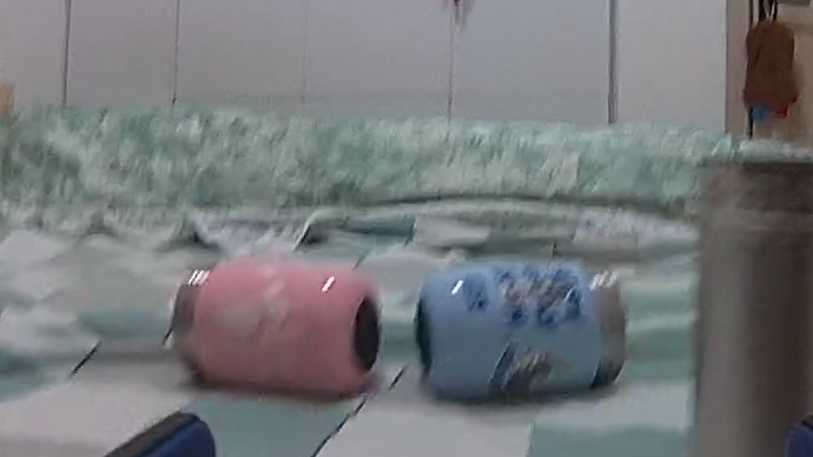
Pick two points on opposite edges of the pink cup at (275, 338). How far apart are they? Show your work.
Physical span ≈ 7.7 cm
Opposite edges: (270, 390), (284, 263)
Span in pixels = sqrt((284 - 270)^2 + (390 - 263)^2) = 128 px
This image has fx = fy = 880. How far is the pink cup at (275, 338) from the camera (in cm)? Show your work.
Depth = focal length * physical span / span in pixels = 880 * 7.7 / 128 = 52.9 cm
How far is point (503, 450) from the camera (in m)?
0.417
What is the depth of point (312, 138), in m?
1.307
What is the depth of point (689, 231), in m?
1.070
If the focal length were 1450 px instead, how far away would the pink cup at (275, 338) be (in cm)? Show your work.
Depth = focal length * physical span / span in pixels = 1450 * 7.7 / 128 = 87.2 cm
